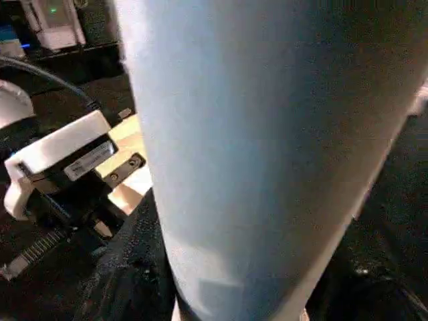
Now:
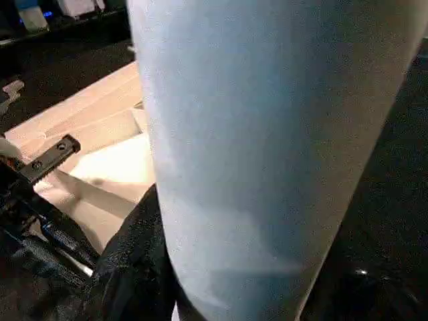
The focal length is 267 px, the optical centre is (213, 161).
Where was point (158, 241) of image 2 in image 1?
on the gripper
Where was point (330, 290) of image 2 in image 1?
on the gripper
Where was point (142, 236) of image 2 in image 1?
on the gripper
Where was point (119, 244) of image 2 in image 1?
on the gripper
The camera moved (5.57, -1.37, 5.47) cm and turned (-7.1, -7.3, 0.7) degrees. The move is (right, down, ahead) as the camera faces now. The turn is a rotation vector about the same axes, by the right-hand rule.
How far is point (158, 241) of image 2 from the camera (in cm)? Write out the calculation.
Match in image 1: it moves with the camera, so can't triangulate
Estimated depth ≈ 8.2 cm
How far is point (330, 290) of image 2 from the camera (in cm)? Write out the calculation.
Match in image 1: it moves with the camera, so can't triangulate
Estimated depth ≈ 7.4 cm
